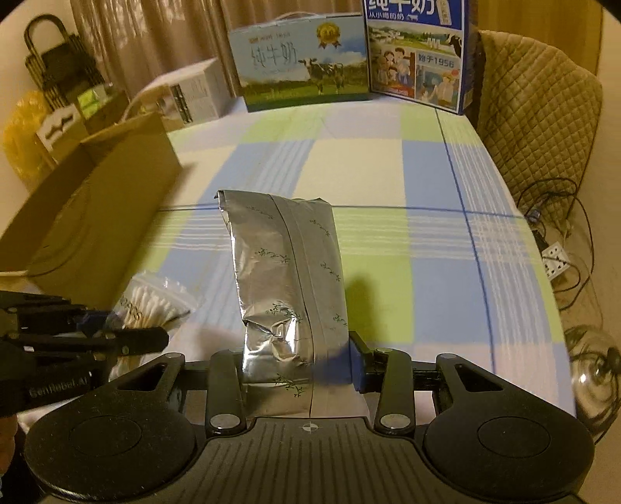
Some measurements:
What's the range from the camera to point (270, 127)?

Roughly 51.5 centimeters.

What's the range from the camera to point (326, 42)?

Roughly 44.1 centimeters.

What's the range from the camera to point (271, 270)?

Roughly 12.2 centimeters.

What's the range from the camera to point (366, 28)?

Roughly 42.0 centimeters.

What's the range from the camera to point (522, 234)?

Roughly 28.2 centimeters.

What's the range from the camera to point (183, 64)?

Roughly 124.2 centimeters.

